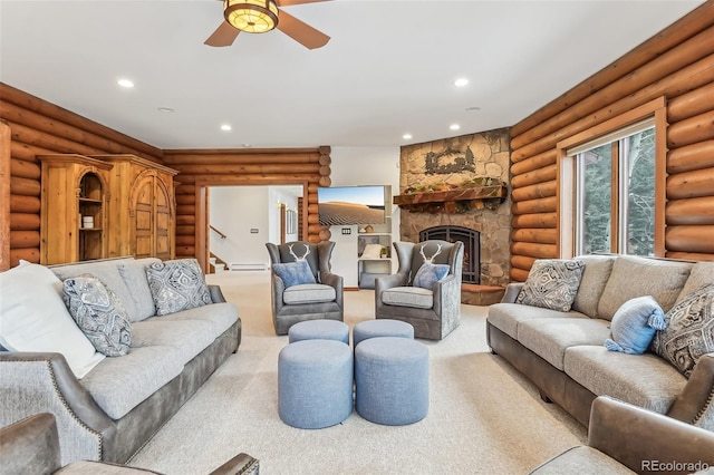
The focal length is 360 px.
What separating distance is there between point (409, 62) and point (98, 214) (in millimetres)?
4429

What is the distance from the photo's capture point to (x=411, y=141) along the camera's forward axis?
6.14m

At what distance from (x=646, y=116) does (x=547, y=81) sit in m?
1.05

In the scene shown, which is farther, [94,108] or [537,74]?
[94,108]

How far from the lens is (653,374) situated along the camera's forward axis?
169 centimetres

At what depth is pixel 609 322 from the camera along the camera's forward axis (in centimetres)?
257

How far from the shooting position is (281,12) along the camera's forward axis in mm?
2107

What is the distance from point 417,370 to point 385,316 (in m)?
1.77

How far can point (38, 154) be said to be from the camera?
13.3 feet

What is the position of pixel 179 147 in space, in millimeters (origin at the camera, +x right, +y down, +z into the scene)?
(-3308, -1670, 6641)

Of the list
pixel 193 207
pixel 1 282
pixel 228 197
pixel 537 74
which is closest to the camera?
pixel 1 282

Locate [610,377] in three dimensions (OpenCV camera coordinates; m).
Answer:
(1.25, 0.69, 1.76)

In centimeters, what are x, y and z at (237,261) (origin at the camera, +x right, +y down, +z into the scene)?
(-338, 68, 1005)

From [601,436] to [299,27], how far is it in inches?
100

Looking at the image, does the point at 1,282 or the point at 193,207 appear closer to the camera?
the point at 1,282

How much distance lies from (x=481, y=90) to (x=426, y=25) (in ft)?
4.94

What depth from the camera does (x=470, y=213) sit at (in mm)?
5711

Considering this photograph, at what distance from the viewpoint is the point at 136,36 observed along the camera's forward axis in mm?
2775

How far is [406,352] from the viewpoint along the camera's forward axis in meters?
2.20

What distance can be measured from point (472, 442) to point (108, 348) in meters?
2.05

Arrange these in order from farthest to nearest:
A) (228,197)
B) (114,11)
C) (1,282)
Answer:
(228,197)
(114,11)
(1,282)

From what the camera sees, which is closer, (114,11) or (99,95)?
(114,11)

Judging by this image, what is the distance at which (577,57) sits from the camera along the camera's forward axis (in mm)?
3164
